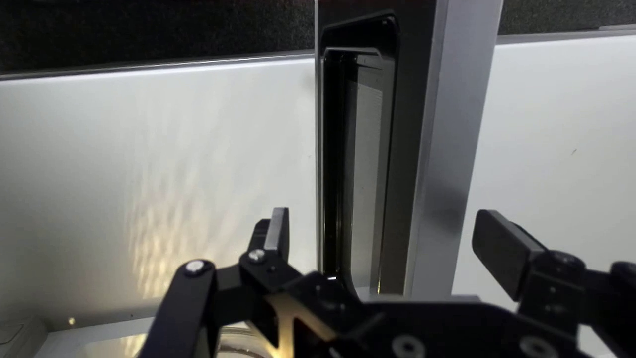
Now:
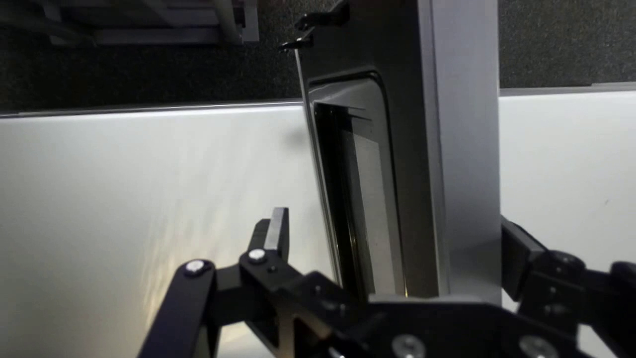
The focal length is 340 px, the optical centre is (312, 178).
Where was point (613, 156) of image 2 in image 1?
[583, 105]
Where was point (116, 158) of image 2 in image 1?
[87, 119]
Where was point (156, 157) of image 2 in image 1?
[126, 116]
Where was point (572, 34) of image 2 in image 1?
out of view
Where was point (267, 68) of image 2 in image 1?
[257, 20]
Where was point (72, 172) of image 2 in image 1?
[48, 133]
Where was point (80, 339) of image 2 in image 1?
[76, 284]
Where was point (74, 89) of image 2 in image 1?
[62, 48]
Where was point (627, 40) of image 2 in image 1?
out of view
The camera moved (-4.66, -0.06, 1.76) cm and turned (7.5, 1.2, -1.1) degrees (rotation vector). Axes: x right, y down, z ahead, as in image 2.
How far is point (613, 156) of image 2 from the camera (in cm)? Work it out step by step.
In image 1: (583, 105)
Lens distortion: small
Corrected for the turn = (583, 105) rotated by (-7.5, -1.2, 1.1) degrees = (568, 156)
Disparity in x = 568 - 613 = -45 px
Pixels from centre = 568 - 312 = 256 px
Depth = (focal length * move right - pixels from centre * move ahead) / disparity = (340 * (-4.66) - 256 * 1.76) / (-45) = (-1584.4 - 450.56) / (-45) = -2034.96 / (-45) = 45.2 cm
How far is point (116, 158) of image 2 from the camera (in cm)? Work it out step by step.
In image 1: (87, 119)
Lens distortion: small
Corrected for the turn = (87, 119) rotated by (-7.5, -1.2, 1.1) degrees = (81, 159)
Disparity in x = 81 - 116 = -35 px
Pixels from centre = 81 - 312 = -231 px
Depth = (focal length * move right - pixels from centre * move ahead) / disparity = (340 * (-4.66) - (-231) * 1.76) / (-35) = (-1584.4 - (-406.56)) / (-35) = -1177.84 / (-35) = 33.7 cm
